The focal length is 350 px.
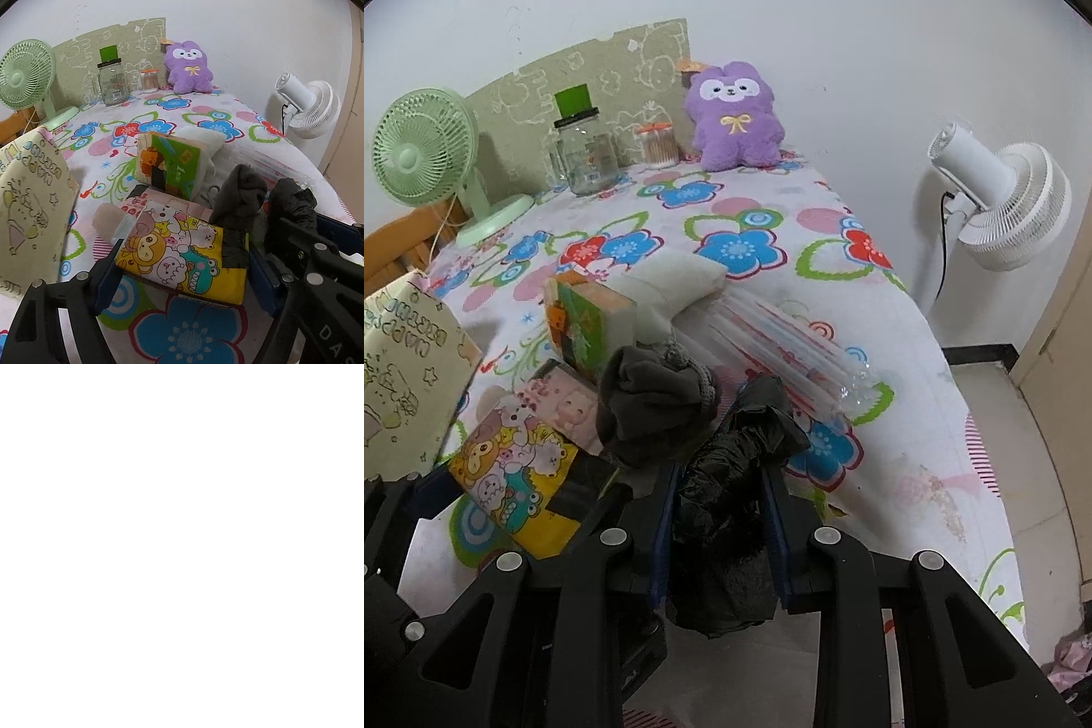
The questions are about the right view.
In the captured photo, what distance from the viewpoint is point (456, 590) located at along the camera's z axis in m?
0.114

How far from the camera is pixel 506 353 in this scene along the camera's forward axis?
238 mm

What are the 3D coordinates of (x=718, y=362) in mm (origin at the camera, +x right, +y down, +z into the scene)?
(-5, 0, 203)

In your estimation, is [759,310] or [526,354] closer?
[759,310]

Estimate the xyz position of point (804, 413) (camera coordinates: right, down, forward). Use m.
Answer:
(0.039, 0.025, 0.173)

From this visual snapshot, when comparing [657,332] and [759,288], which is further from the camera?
[759,288]

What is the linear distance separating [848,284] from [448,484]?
27.6 centimetres

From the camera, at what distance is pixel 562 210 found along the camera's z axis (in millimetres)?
450

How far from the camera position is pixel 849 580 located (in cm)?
5.9

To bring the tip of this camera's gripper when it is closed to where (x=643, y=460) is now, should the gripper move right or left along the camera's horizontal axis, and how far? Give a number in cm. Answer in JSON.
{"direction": "left", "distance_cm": 3.5}

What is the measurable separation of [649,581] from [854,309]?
0.209m

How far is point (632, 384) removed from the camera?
5.13 inches

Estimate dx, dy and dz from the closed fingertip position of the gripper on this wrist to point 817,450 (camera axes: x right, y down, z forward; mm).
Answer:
(46, -3, 33)

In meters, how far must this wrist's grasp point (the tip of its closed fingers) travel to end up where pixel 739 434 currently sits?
0.023

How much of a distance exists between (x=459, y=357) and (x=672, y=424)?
198 mm

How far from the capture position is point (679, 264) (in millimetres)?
237

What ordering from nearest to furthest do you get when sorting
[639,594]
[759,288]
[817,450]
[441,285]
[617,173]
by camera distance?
[639,594] < [817,450] < [759,288] < [441,285] < [617,173]

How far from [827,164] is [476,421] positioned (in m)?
0.692

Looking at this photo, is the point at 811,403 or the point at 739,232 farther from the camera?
the point at 739,232

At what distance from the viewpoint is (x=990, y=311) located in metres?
0.873

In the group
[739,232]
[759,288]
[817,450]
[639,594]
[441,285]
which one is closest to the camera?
[639,594]

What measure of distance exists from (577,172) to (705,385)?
1.577ft

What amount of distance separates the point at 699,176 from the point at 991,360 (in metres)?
1.239

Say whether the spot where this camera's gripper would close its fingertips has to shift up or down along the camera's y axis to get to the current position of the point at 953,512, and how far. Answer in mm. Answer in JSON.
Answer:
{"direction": "down", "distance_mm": 24}

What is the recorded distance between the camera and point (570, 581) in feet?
0.186

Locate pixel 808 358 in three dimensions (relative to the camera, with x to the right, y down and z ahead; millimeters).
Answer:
(42, -3, 175)

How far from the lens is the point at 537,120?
1.524ft
